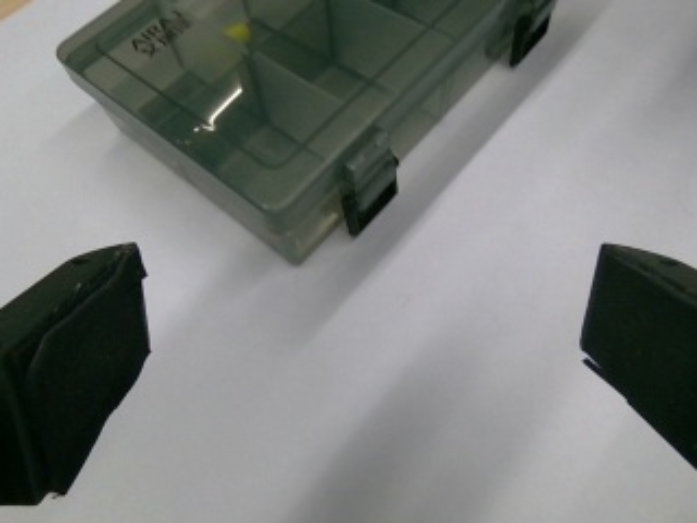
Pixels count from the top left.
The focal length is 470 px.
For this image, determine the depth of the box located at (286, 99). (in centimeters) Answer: 17.2
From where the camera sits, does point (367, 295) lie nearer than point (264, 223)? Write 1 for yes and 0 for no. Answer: 0
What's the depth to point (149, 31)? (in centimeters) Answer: 20.4
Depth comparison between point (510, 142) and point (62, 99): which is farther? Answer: point (62, 99)
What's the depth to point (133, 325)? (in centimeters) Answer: 8.9
